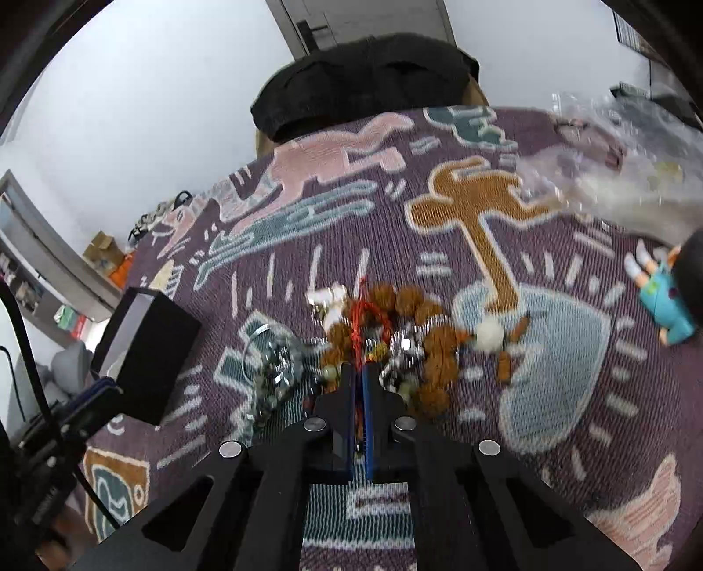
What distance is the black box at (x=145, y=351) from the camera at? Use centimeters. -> 17.6 centimeters
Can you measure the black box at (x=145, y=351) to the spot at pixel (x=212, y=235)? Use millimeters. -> 207 millimeters
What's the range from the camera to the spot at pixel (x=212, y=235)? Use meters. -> 0.331 meters
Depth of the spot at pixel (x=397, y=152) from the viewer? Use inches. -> 11.6 inches
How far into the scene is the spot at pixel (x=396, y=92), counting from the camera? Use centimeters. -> 38.8 centimeters
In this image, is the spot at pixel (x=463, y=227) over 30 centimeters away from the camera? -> no
